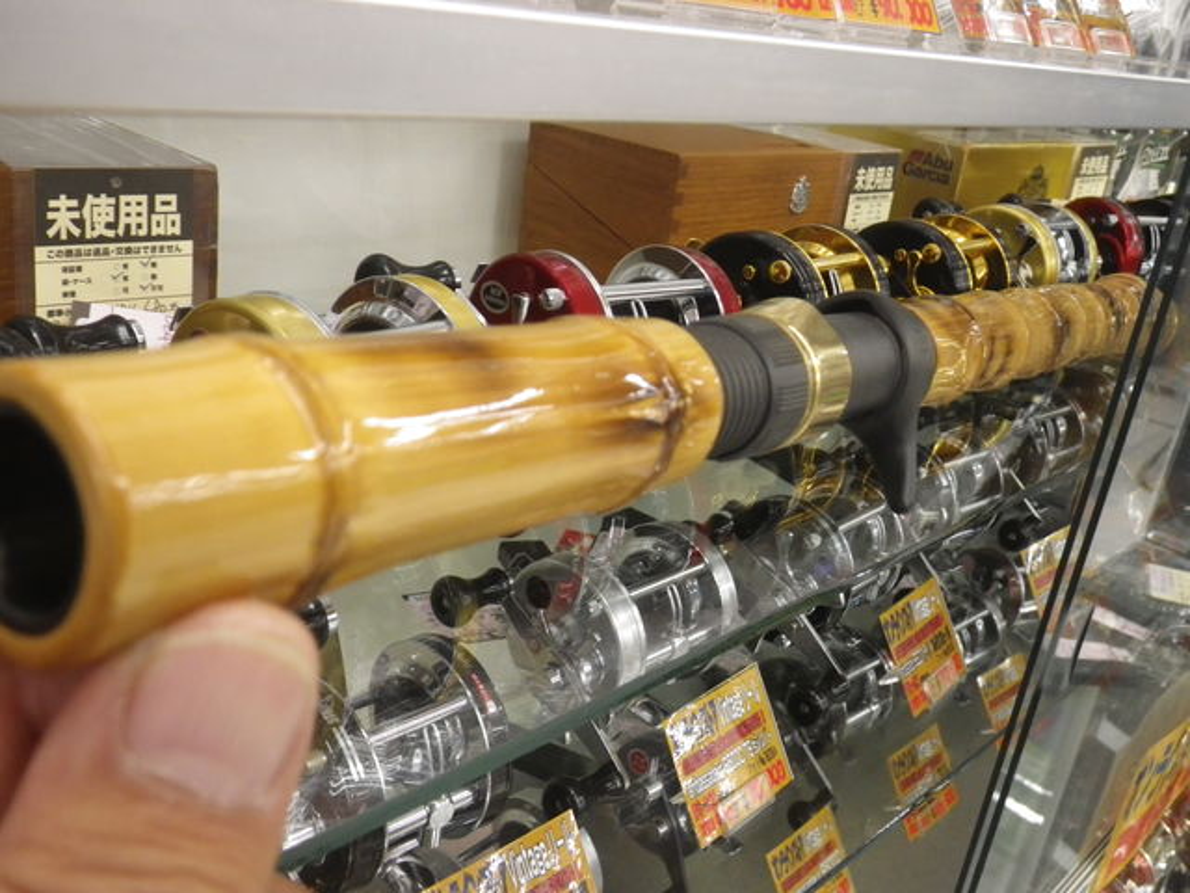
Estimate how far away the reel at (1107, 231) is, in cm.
59.6
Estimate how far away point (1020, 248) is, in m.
0.48
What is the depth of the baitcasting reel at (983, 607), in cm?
65.8
